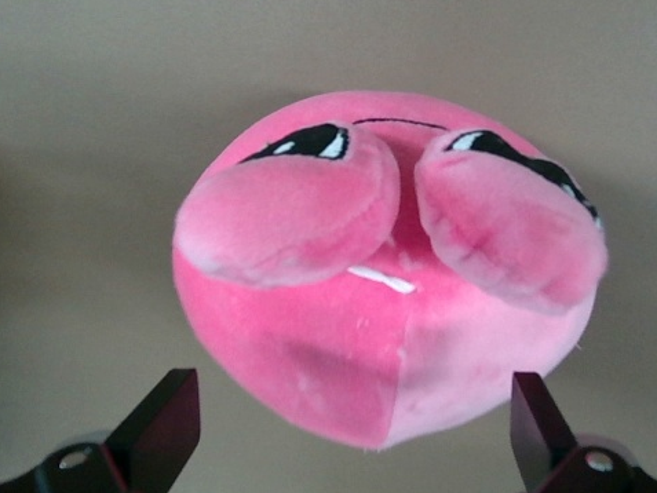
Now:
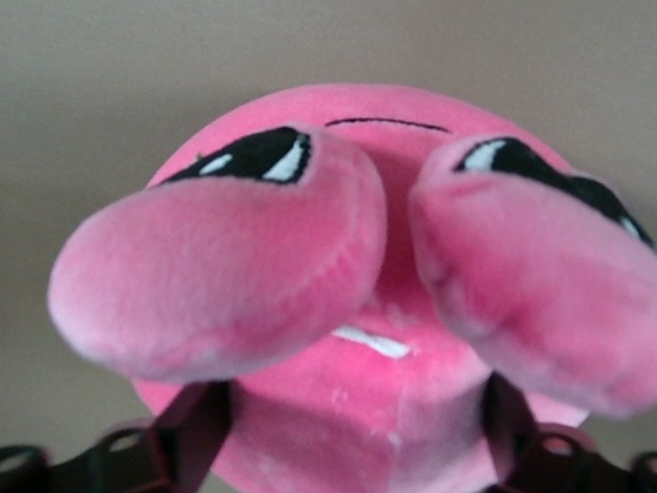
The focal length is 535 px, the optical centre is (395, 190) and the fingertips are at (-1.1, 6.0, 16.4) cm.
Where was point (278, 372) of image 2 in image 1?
[317, 306]
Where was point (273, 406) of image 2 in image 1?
[310, 334]
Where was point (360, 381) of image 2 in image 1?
[378, 310]
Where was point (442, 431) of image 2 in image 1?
[438, 352]
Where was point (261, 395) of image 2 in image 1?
[301, 326]
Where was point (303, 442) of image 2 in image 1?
[333, 362]
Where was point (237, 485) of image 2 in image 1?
[278, 405]
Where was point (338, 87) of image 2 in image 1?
[361, 93]
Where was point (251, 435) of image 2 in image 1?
[291, 359]
